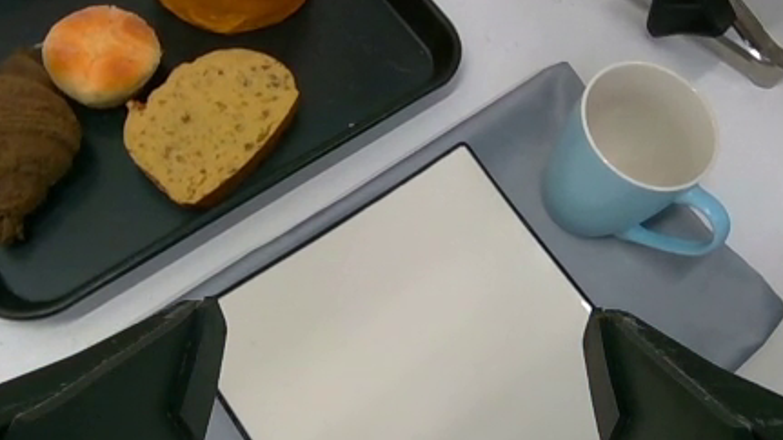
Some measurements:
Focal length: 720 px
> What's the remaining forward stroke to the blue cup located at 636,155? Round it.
About 25 cm, forward only.
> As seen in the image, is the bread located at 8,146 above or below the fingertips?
The bread located at 8,146 appears above the fingertips in the image.
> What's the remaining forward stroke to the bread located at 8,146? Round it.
About 20 cm, forward only.
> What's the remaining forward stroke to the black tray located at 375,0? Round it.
About 38 cm, forward only.
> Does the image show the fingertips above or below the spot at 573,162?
The fingertips appear below the spot at 573,162 in the image.
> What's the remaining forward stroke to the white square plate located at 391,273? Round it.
About 18 cm, forward only.
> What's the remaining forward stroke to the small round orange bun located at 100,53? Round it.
About 27 cm, forward only.
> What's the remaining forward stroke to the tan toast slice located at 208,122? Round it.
About 25 cm, forward only.
